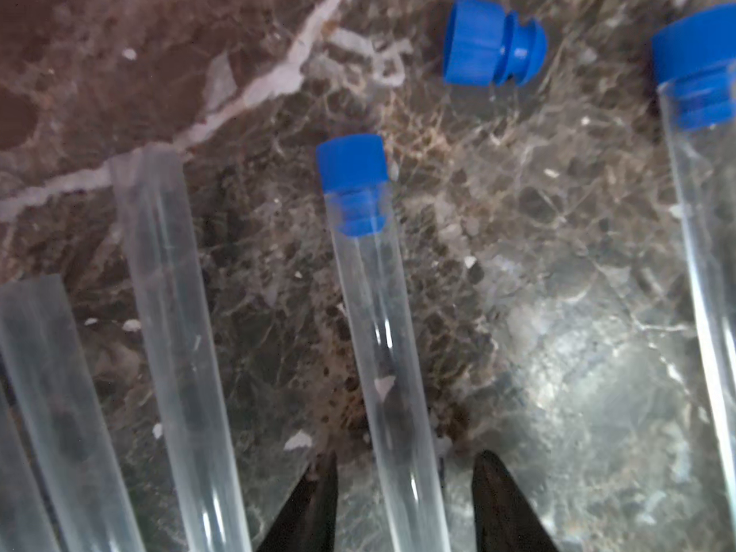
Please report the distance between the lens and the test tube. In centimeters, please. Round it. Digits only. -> 10
